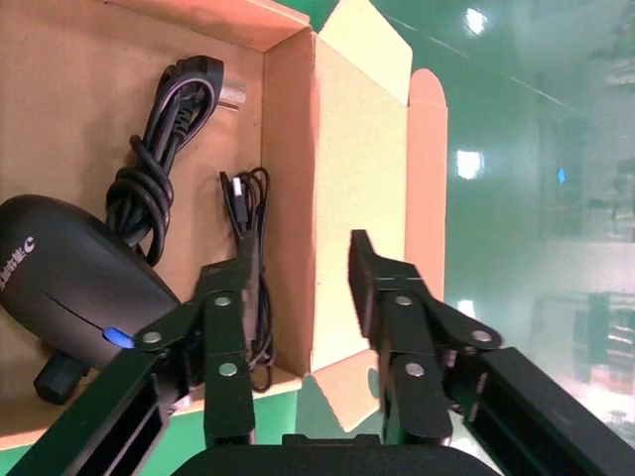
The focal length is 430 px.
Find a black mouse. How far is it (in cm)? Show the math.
Pixel: (60, 283)
Edges: (26, 328), (109, 231)
Apparent size = sqrt((109 - 26)**2 + (328 - 231)**2) = 128 px
Actual size ~ 5.7 cm
Depth = focal length * actual size / apparent size = 430 * 5.7 / 128 = 19.1 cm
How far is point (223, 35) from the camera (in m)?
0.282
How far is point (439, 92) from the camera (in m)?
0.445
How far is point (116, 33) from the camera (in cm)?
24.9
